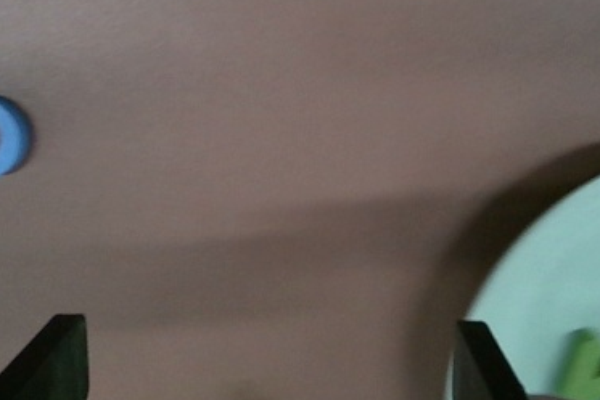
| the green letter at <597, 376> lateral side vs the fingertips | right |
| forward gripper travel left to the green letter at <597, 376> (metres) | 0.071 |
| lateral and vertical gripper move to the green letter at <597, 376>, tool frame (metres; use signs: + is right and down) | (0.121, 0.045) |
